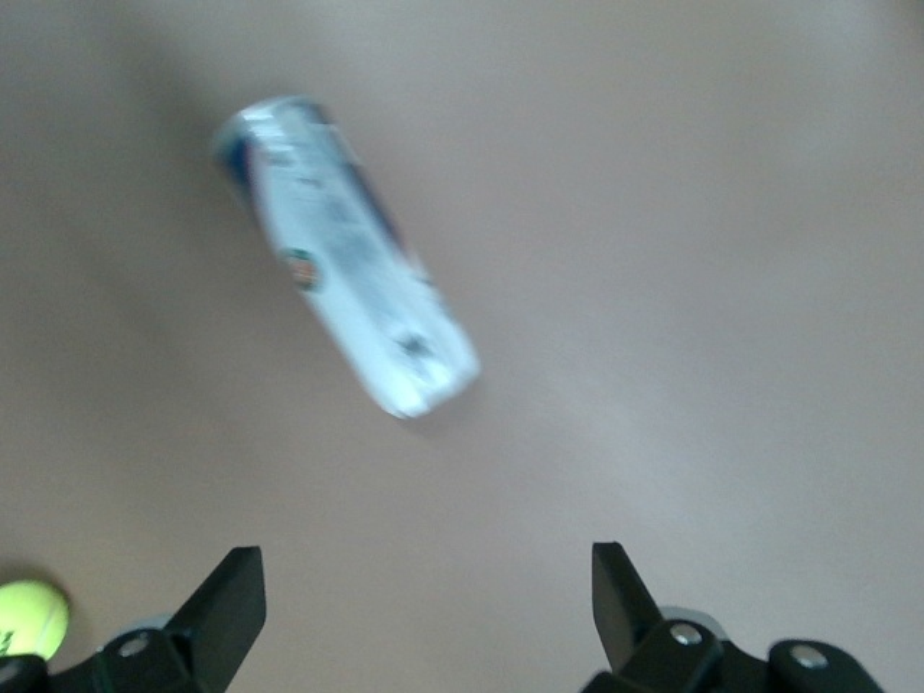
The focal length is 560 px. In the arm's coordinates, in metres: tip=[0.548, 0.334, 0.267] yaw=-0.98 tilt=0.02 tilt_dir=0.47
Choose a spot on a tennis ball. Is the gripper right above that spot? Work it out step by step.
Tennis ball: pixel (33, 607)
Going straight down, the gripper lands at: (447, 393)
Gap right in the picture ≈ -0.310 m
Gap up in the picture ≈ -0.153 m
Picture right, in the arm's axes = (cos(yaw), sin(yaw)) = (cos(-0.98), sin(-0.98)) = (0.557, -0.830)
Picture up, in the arm's axes = (-sin(yaw), cos(yaw)) = (0.830, 0.557)
Move = gap right · picture right + gap up · picture up = -0.310 · (0.557, -0.830) + (-0.153) · (0.830, 0.557) = (-0.300, 0.172) m
Goal = tip + move = (0.548, 0.334) + (-0.300, 0.172) = (0.248, 0.506) m
Length of the move = √((-0.300)² + 0.172²) = 0.346 m
Lined up (within 0.02 m)? 0.346 ≥ 0.02, so no
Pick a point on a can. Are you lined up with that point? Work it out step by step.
Can: pixel (357, 273)
Going straight down, the gripper lands at: (447, 393)
Gap right in the picture ≈ -0.052 m
Gap up in the picture ≈ 0.088 m
Picture right, in the arm's axes = (cos(yaw), sin(yaw)) = (cos(-0.98), sin(-0.98)) = (0.557, -0.830)
Picture up, in the arm's axes = (-sin(yaw), cos(yaw)) = (0.830, 0.557)
Move = gap right · picture right + gap up · picture up = -0.052 · (0.557, -0.830) + 0.088 · (0.830, 0.557) = (0.044, 0.092) m
Goal = tip + move = (0.548, 0.334) + (0.044, 0.092) = (0.592, 0.426) m
Length of the move = √(0.044² + 0.092²) = 0.102 m
Lined up (within 0.02 m)? 0.102 ≥ 0.02, so no
